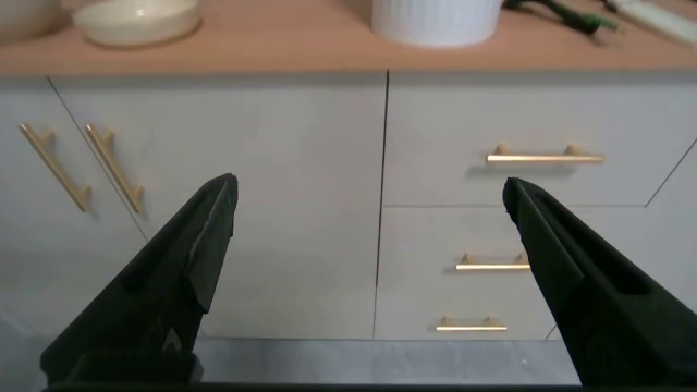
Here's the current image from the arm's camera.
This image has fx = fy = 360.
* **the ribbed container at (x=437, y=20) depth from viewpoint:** 14.0in
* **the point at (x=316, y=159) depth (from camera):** 18.8in
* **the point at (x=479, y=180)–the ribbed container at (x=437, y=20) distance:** 9.2in
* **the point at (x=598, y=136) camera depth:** 17.9in
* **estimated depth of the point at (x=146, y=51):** 14.9in
